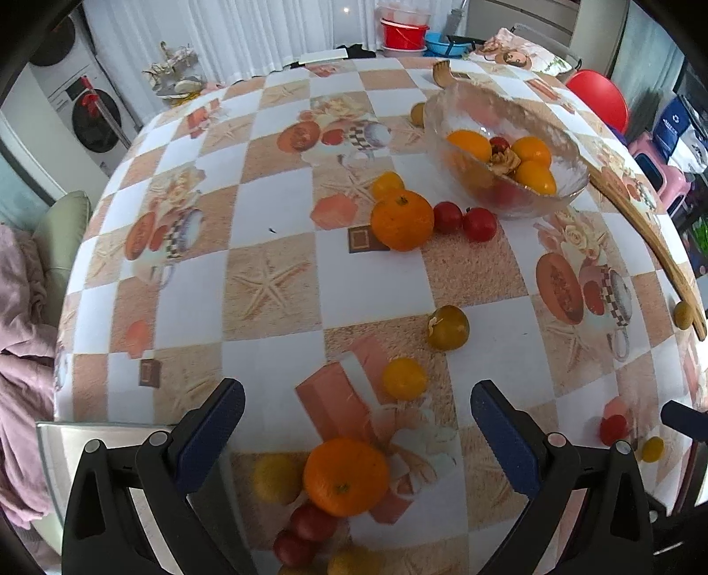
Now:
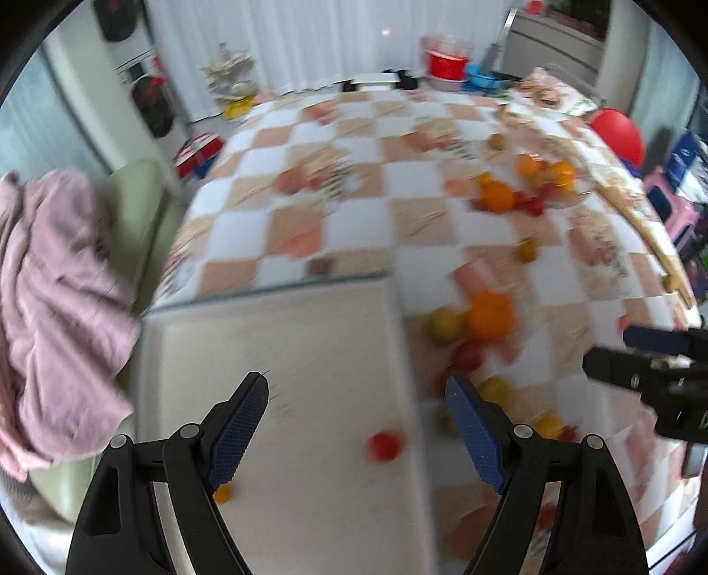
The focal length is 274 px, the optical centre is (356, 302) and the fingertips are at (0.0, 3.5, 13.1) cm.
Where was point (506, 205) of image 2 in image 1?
[418, 232]
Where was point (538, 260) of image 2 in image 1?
[471, 340]
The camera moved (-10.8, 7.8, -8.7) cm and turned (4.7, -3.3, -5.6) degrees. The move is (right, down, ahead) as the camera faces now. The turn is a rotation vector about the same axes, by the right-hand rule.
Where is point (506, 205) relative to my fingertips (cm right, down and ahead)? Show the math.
Match in image 1: (418, 232)
Lens distortion: too large to triangulate
Depth ≈ 23.4 cm
Right of the camera ≈ 15.1 cm
Down from the camera ≈ -9.8 cm
Offset = (right, down, depth) - fingertips = (15.1, -9.8, 23.4) - (0.0, 3.5, 13.1) = (15.1, -13.3, 10.3) cm
Between the fingers? no
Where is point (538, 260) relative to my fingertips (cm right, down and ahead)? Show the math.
Match in image 1: (471, 340)
Lens distortion: too large to triangulate
Depth ≈ 22.2 cm
Right of the camera ≈ 17.8 cm
Down from the camera ≈ -4.1 cm
Offset = (right, down, depth) - fingertips = (17.8, -4.1, 22.2) - (0.0, 3.5, 13.1) = (17.8, -7.6, 9.1) cm
Between the fingers? no
